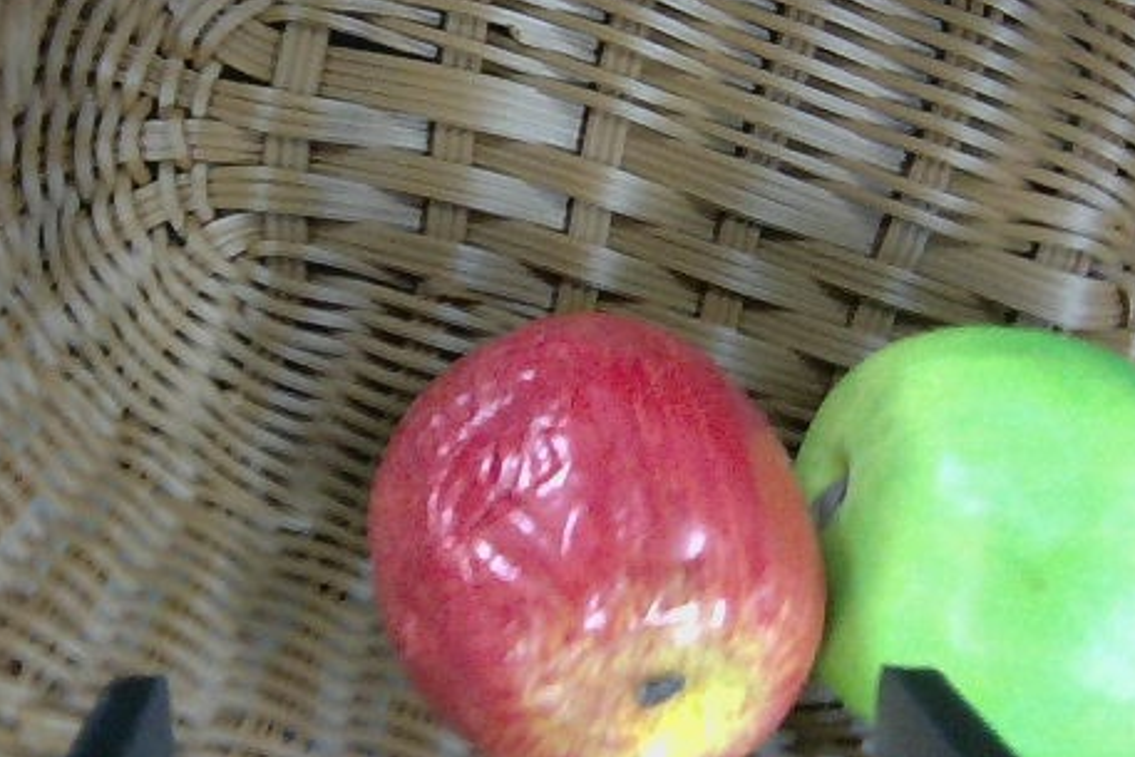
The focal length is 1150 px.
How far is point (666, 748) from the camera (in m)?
0.18
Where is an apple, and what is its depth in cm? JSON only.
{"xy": [634, 611], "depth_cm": 17.6}
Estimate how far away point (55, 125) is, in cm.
23.2
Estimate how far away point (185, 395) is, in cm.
24.2
